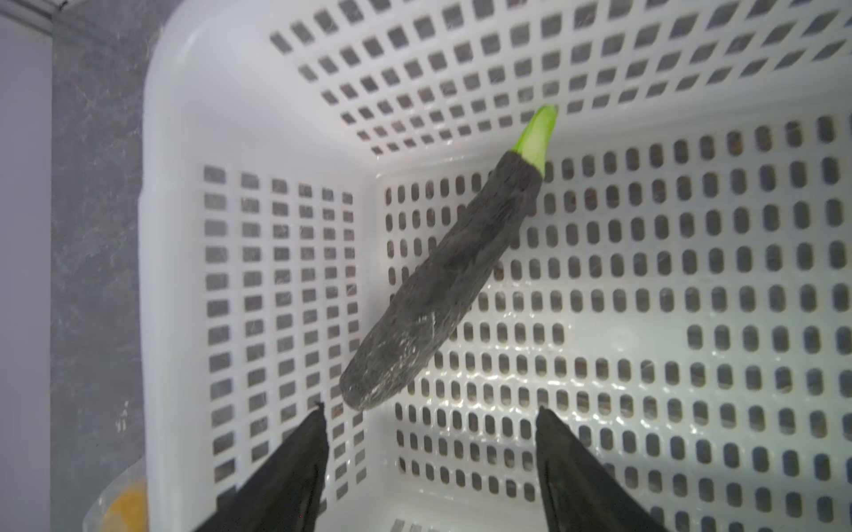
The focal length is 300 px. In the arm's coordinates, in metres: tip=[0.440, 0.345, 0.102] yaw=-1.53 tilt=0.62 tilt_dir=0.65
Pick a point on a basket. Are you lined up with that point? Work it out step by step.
Basket: at (175, 138)
Going straight down, the gripper lands at: (481, 353)
Offset right in the image ≈ -0.097 m
Offset up in the image ≈ 0.094 m
Image right, in the arm's axes = (cos(yaw), sin(yaw)) = (cos(-1.53), sin(-1.53)) = (0.041, -0.999)
Image up, in the arm's axes = (-sin(yaw), cos(yaw)) = (0.999, 0.041)
Move = offset right * image right + offset up * image up = -0.097 * (0.041, -0.999) + 0.094 * (0.999, 0.041) = (0.090, 0.101) m
Goal = tip + move = (0.440, 0.345) + (0.090, 0.101) = (0.530, 0.446) m
Distance to move = sqrt(0.090^2 + 0.101^2) = 0.135 m
Lined up (within 0.02 m)? 0.135 >= 0.02, so no
